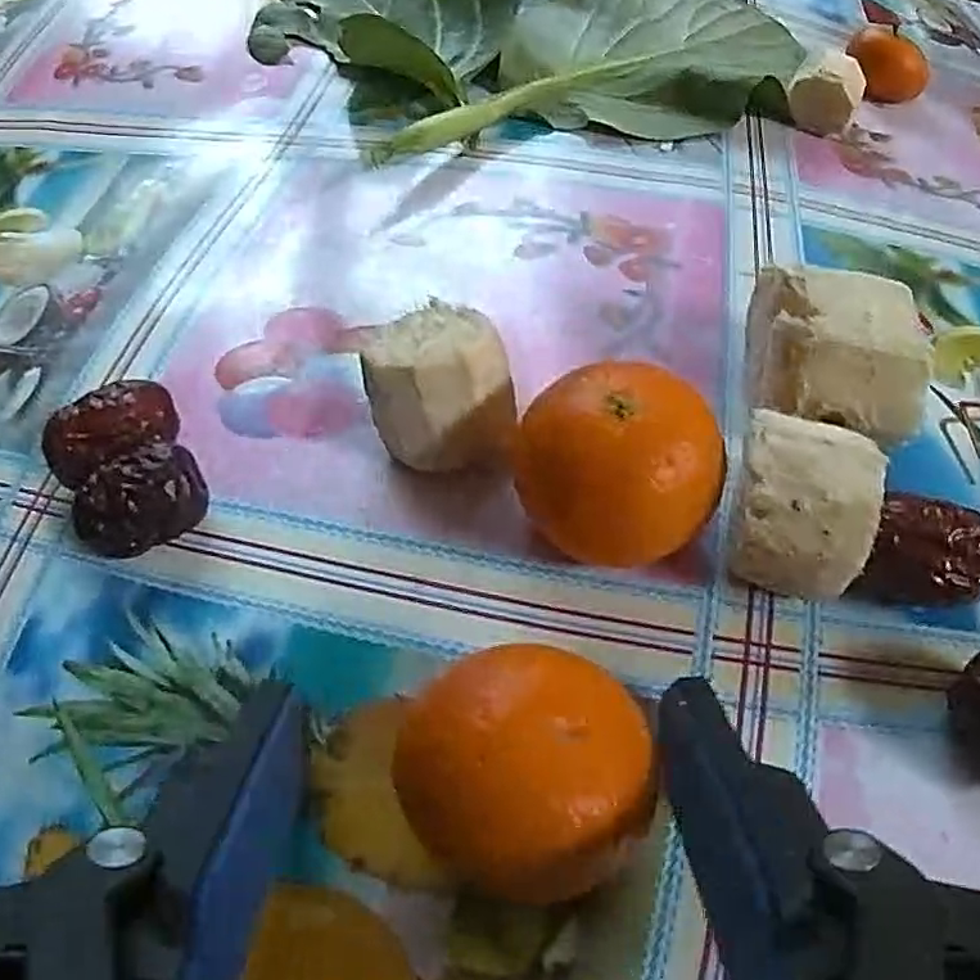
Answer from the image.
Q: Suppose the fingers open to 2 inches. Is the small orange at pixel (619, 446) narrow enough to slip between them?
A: yep
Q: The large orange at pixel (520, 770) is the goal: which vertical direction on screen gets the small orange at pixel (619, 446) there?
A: down
